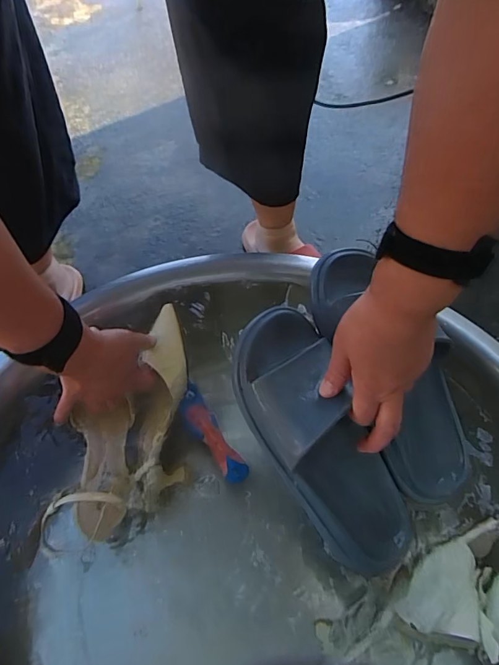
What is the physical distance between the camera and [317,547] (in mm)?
401

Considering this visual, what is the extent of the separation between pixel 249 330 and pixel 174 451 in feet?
0.60

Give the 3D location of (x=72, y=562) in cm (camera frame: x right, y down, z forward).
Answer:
(-18.2, 23.6, 43.4)

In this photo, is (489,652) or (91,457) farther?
(91,457)

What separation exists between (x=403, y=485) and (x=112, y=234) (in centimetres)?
69.9

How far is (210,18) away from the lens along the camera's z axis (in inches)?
18.04

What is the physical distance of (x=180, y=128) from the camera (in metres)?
1.03

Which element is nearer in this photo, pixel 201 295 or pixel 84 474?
pixel 84 474

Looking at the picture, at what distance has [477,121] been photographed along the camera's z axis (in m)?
0.23

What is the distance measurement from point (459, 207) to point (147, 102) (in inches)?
42.97

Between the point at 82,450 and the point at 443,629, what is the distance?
0.39 meters

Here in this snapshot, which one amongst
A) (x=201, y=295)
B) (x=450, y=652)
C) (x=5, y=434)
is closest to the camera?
(x=450, y=652)

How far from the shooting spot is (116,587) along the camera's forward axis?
1.425 ft

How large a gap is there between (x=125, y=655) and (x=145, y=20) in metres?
1.78

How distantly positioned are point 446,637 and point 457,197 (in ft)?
1.19

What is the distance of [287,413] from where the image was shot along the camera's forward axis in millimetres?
373

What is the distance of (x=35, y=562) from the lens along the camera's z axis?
416mm

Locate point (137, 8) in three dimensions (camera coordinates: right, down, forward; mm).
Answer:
(-396, -1143, 1490)

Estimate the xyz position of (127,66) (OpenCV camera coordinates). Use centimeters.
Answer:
(-35.6, -77.9, 123.8)

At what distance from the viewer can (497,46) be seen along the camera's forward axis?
20.6cm

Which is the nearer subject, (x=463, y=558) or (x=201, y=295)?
(x=463, y=558)

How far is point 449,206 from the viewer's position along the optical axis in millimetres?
261

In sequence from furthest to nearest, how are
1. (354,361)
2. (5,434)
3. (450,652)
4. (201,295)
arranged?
(201,295) > (5,434) > (450,652) > (354,361)
